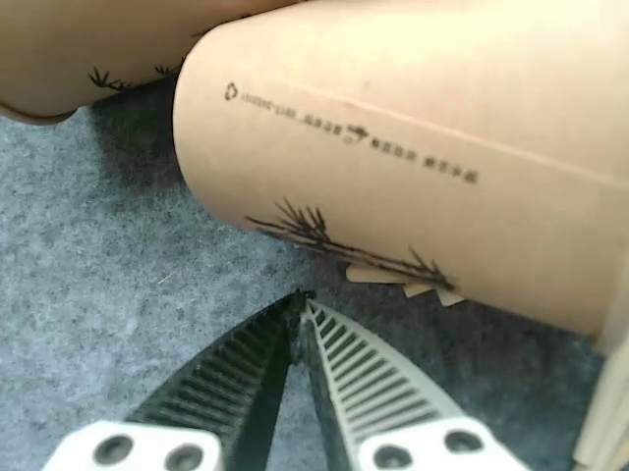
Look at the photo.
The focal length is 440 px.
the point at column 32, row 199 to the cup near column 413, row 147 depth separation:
91 millimeters.
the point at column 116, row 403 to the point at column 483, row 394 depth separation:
24 millimeters.
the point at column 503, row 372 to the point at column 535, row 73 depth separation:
57 millimeters.
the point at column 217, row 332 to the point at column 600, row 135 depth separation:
79 millimeters.
